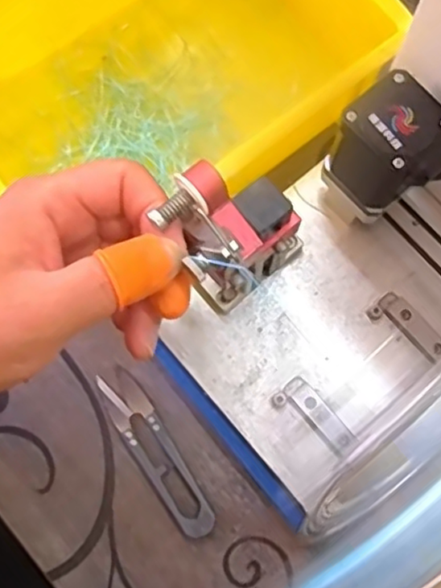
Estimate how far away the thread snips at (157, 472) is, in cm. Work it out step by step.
Edge pixels: (114, 367), (209, 533)
Real span ≈ 10.6 cm
Apparent span = √((209 − 114)² + (533 − 367)²) = 191 px
Focal length ≈ 640 px
Depth = focal length × real span / apparent span = 640 × 10.6 / 191 = 35.5 cm
